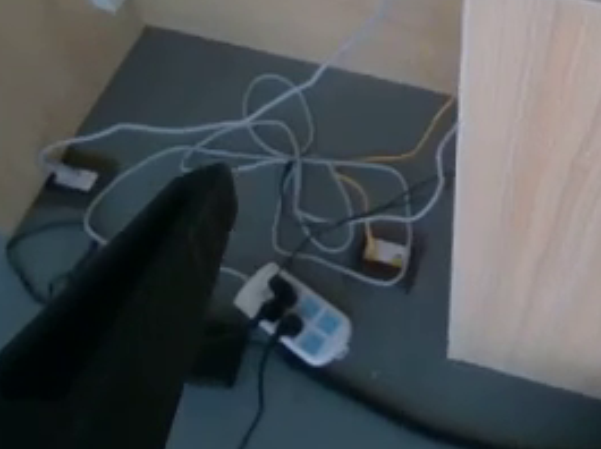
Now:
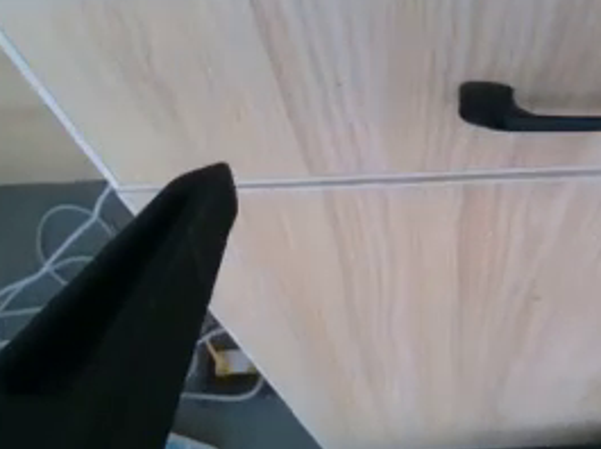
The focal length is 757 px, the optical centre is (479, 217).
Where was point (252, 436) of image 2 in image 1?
[381, 319]
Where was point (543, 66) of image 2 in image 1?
out of view
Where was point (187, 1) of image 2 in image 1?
out of view
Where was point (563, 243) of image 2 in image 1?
out of view
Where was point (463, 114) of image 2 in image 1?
out of view
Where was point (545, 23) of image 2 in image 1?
out of view
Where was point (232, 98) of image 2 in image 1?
out of view
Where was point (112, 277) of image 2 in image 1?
on the gripper
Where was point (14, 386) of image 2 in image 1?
on the gripper
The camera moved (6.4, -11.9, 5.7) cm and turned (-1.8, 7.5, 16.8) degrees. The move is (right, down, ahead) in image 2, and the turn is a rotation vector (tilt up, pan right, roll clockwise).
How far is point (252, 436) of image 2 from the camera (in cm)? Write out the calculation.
Same point in image 1: (381, 319)
Lens distortion: small
With the camera's turn undone = (381, 319) rotated by (1.8, -7.5, -16.8) degrees = (311, 336)
Parallax in y = 336 − 436 = -100 px
Pixels from centre = 336 − 217 = 119 px
Depth = (focal length × move down − pixels from centre × move ahead) / parallax = (757 × (-11.9) − 119 × 5.7) / (-100) = (-9008.3 − 678.3) / (-100) = -9686.6 / (-100) = 96.9 cm
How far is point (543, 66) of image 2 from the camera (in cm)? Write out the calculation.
Same point in image 1: out of view, so can't triangulate
Estimated depth ≈ 28.1 cm
